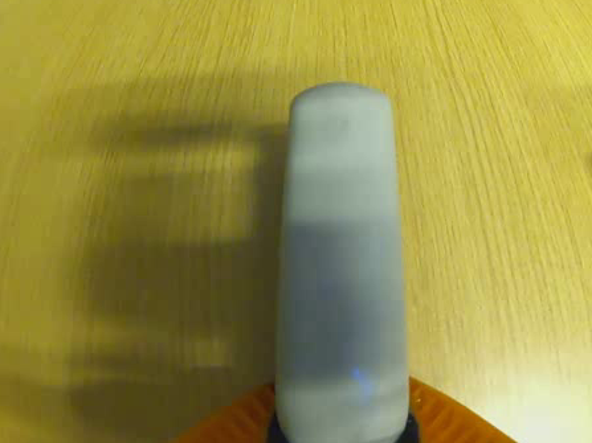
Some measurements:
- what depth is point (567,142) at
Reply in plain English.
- In camera coordinates, point (567,142) has a depth of 0.171 m.
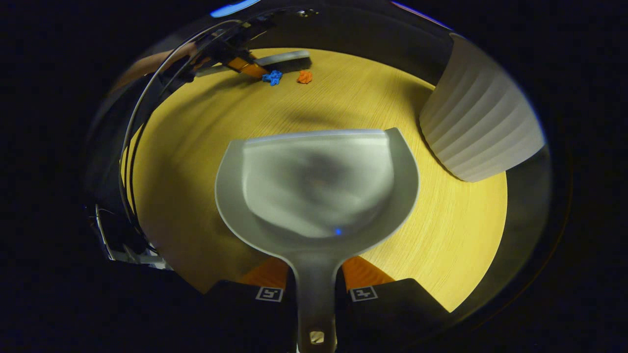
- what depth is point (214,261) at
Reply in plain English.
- In camera coordinates, point (214,261) has a depth of 0.153 m.
